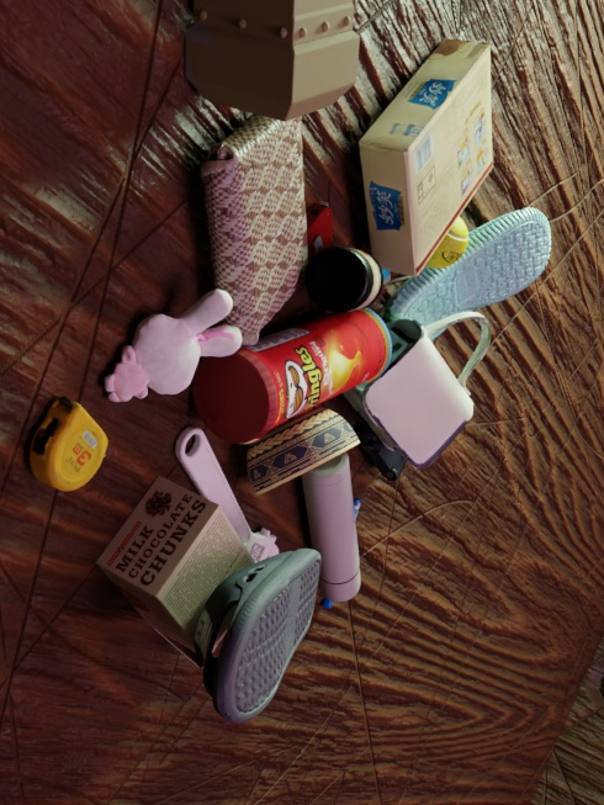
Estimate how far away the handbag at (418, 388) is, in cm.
125.6
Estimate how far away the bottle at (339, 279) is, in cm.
108.8
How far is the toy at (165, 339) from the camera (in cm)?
91.7
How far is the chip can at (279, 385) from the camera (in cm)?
105.7
